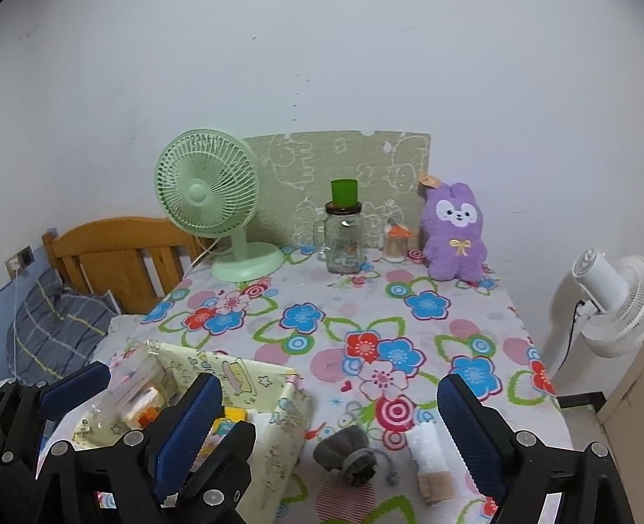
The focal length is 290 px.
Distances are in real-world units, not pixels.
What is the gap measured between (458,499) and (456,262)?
436mm

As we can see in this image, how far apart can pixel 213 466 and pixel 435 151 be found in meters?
0.672

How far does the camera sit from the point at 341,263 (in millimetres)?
588

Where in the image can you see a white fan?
(612, 298)

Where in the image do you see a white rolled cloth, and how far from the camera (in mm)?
(428,461), 228 mm

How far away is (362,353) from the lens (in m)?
0.399

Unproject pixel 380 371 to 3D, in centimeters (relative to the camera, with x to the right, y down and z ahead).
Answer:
(7.8, 14.4, 36.5)

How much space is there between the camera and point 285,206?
2.352 ft

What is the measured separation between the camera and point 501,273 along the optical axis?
0.680 m

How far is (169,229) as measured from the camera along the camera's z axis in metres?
0.755

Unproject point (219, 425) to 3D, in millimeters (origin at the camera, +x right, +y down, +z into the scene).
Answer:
(-98, 150, 233)

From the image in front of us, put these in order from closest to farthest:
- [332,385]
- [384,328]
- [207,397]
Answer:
[207,397] → [332,385] → [384,328]

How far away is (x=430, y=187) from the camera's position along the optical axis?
61.0 centimetres

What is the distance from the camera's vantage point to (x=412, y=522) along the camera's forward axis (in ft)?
0.590

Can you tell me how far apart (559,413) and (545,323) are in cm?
60.3

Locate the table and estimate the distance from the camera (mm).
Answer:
(426, 303), 495 mm

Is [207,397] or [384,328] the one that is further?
[384,328]

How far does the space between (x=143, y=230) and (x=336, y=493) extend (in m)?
0.850

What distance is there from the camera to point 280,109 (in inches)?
24.04

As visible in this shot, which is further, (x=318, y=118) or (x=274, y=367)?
(x=318, y=118)
